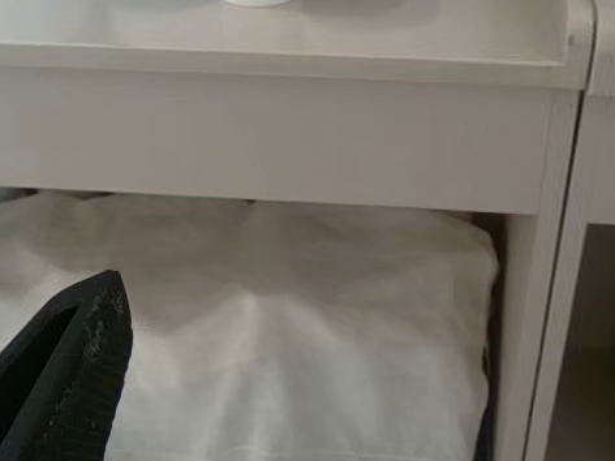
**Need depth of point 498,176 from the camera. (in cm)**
54.5 centimetres

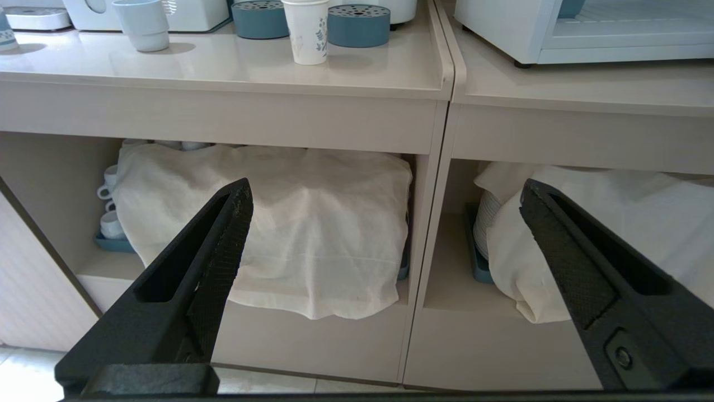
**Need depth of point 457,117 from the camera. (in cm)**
51.5 centimetres

